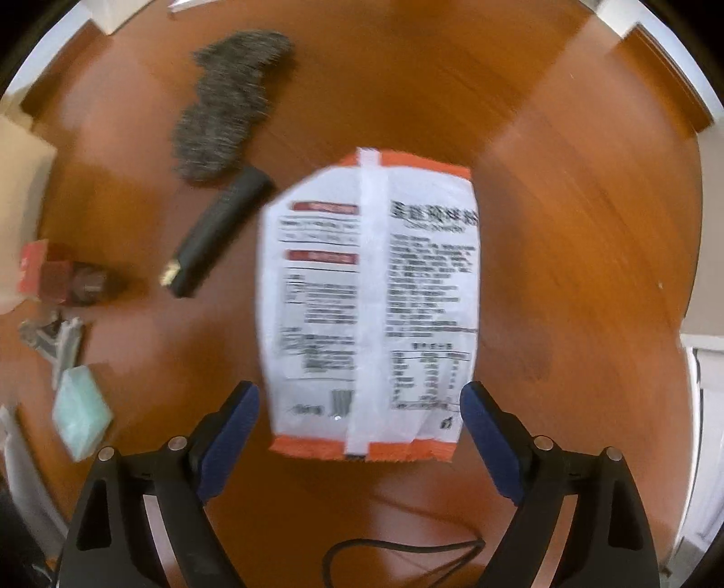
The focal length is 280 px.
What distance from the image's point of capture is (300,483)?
11.8 centimetres

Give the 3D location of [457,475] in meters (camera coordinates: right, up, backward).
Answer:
(0.048, -0.082, -0.115)

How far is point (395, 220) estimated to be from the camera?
111 mm

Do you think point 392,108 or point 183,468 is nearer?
point 183,468

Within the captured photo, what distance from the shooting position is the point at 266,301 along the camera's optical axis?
112 mm

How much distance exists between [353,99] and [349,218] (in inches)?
2.96

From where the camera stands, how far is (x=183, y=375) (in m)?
0.120

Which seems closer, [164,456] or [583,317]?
[164,456]

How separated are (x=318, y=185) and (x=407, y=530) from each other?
0.178m

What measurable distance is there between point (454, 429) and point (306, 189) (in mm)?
124

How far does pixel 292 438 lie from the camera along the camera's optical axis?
114mm

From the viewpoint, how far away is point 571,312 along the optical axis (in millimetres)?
114

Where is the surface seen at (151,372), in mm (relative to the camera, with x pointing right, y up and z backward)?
(-115, -35, -121)

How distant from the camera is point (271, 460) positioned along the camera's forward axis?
11.8 cm

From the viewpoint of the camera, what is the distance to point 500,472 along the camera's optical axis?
2.65 inches

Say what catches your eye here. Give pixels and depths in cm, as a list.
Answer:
- snack packet [369,308]: 11.1 cm
- wood floor [566,226]: 11.4 cm

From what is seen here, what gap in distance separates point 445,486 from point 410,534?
38 millimetres

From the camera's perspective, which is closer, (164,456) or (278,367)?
(164,456)
